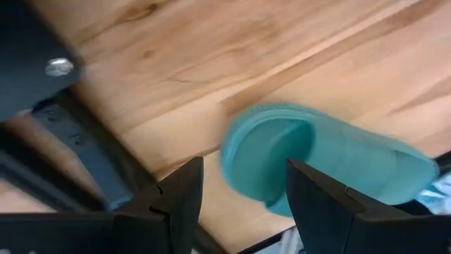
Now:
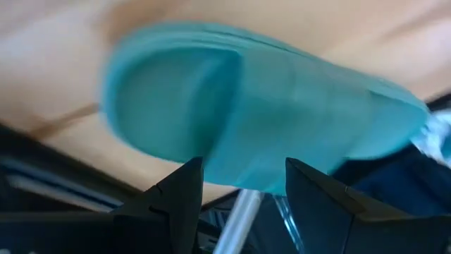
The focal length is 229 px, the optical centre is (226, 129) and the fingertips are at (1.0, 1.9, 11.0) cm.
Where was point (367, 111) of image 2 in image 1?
[392, 163]
